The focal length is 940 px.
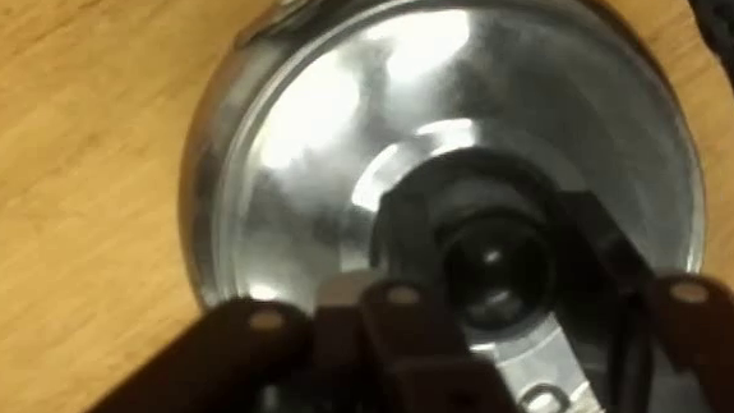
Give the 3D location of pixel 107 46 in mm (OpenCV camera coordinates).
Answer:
(-67, -41, 237)

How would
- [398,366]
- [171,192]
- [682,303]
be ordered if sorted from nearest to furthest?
[398,366] < [682,303] < [171,192]

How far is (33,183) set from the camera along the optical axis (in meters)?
0.244

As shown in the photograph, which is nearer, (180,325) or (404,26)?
(404,26)

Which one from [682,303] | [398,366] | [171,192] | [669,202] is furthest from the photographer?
[171,192]

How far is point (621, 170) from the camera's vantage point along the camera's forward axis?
6.92 inches

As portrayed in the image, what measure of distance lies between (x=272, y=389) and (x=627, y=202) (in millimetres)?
91

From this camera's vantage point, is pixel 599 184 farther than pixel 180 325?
No

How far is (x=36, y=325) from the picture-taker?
255 mm

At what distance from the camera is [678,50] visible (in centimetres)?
25.2

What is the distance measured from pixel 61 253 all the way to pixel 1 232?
1.7 centimetres

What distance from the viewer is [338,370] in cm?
11.9

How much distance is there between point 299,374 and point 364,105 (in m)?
0.064

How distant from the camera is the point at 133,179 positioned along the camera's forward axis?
0.810ft

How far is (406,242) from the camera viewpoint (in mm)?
148

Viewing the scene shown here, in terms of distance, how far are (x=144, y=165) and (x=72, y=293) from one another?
0.041 metres

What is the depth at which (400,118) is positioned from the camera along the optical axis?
169 millimetres

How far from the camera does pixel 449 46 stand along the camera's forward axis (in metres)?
0.167

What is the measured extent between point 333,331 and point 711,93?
0.552 ft

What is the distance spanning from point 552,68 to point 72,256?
0.472ft

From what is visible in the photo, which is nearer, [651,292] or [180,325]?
[651,292]

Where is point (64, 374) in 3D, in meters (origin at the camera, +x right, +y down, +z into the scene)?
(-0.084, 0.046, 0.259)

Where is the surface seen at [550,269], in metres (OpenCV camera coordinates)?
(0.031, 0.010, 0.159)
